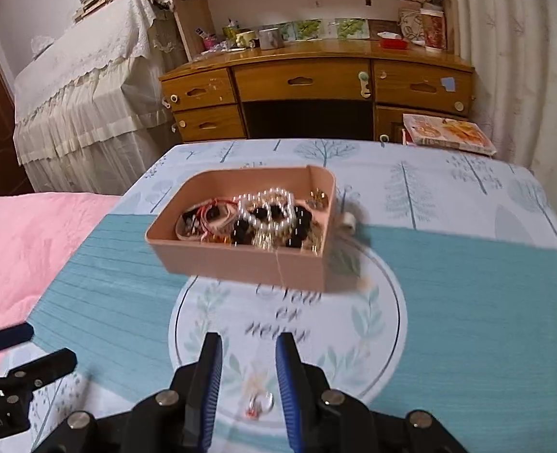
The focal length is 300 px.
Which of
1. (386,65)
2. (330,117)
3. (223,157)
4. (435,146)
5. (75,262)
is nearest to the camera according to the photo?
(75,262)

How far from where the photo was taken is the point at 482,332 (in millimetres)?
189

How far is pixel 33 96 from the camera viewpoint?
1.328 meters

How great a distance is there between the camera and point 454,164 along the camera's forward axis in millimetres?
372

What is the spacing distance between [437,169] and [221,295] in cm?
33.2

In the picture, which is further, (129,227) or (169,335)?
(129,227)

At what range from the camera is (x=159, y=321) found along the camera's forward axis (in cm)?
24.6

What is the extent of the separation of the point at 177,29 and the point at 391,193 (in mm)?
1374

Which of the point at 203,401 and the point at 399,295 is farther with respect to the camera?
the point at 399,295

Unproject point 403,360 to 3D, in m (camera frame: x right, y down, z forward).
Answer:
(0.096, 0.095, 0.188)

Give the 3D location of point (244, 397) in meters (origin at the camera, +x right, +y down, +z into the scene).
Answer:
(-0.022, 0.121, 0.184)

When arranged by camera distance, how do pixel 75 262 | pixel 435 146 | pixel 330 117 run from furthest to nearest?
pixel 330 117
pixel 435 146
pixel 75 262

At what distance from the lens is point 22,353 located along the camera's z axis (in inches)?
8.89

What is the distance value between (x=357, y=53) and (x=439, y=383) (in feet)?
3.081

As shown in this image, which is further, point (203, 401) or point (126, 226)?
point (126, 226)

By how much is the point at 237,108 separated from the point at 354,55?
49.5 centimetres

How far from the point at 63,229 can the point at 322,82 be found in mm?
921

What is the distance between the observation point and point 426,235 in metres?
0.279

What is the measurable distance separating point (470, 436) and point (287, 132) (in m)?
1.345

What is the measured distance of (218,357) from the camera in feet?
0.327

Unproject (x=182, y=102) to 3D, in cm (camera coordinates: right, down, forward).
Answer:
(-38.6, -53.2, 111.7)

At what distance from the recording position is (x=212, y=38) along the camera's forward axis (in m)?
1.243

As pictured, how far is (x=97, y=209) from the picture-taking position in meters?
0.683
